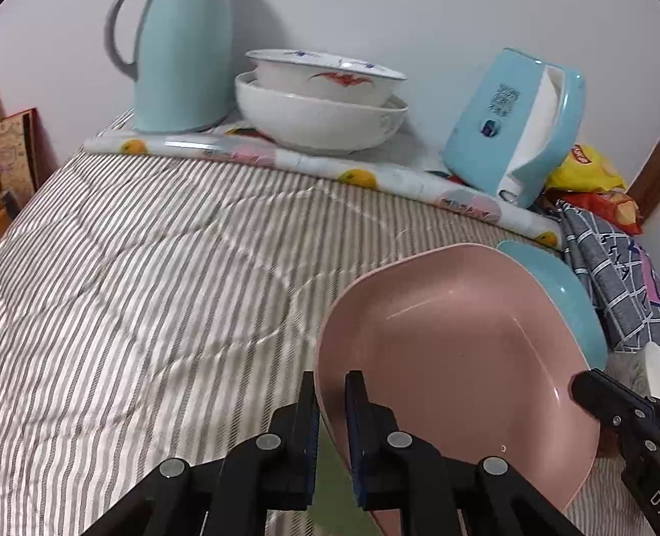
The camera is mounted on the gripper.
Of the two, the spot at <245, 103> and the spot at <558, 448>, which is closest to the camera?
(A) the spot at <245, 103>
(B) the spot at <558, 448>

B

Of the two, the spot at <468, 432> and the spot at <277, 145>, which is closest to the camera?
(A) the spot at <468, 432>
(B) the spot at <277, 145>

A

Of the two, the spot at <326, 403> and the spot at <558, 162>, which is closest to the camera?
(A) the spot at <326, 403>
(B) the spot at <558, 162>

A

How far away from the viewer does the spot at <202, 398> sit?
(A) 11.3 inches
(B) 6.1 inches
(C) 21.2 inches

B

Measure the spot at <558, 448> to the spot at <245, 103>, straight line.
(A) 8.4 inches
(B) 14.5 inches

B

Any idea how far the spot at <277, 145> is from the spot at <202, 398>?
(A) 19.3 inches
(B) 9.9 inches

B

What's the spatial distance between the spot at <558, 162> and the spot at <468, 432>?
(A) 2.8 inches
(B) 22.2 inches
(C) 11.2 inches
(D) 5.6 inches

C

